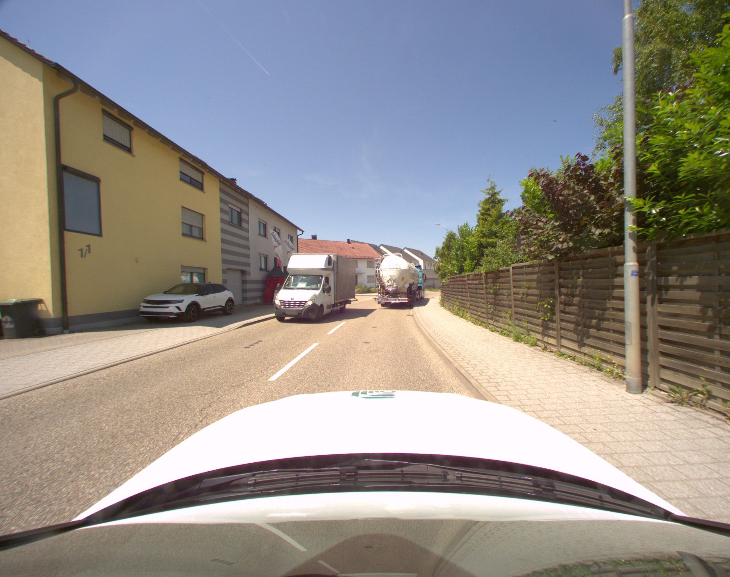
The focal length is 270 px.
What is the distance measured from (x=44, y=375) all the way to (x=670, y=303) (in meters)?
9.17

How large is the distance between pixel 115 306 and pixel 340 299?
8.91 m

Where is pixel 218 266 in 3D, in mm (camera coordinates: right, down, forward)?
(-8975, -1171, 16144)

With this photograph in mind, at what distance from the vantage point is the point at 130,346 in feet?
22.4

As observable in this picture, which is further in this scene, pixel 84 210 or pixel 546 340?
pixel 84 210

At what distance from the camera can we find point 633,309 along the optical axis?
3631 millimetres

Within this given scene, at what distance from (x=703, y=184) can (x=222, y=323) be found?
12.1 m

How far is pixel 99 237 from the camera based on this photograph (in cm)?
935

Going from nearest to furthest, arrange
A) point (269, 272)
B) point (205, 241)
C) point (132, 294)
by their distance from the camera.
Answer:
1. point (132, 294)
2. point (205, 241)
3. point (269, 272)

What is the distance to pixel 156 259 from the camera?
38.4 feet

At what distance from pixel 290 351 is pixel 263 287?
16.9 m

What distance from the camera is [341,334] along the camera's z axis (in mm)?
9088

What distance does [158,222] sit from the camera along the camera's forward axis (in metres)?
11.9

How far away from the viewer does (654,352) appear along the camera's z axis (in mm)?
3374

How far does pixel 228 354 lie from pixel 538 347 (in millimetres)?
6787

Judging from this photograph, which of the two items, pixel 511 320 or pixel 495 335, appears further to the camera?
pixel 495 335

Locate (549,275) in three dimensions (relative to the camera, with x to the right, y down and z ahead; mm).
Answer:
(3544, -221, 5413)

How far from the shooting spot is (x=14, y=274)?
317 inches

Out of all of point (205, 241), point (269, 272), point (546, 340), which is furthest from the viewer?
point (269, 272)

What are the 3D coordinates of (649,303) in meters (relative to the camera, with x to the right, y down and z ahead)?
(3.46, 0.21, 3.38)

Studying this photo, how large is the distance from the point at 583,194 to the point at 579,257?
39.3 inches

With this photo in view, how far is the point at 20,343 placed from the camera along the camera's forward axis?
700 cm
